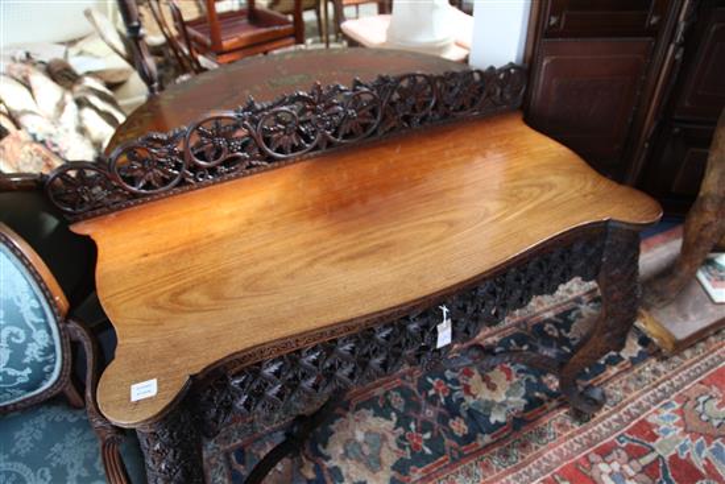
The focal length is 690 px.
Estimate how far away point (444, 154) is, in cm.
191.2
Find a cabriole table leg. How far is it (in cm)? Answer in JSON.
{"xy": [608, 318], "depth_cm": 188.5}
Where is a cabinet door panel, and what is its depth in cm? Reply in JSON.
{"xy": [588, 95], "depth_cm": 221.1}
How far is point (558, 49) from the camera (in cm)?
207.9
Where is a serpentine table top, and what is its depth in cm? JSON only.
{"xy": [323, 230], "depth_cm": 165.5}
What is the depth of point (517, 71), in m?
2.083
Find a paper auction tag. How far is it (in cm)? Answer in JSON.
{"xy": [444, 329], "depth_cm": 162.3}
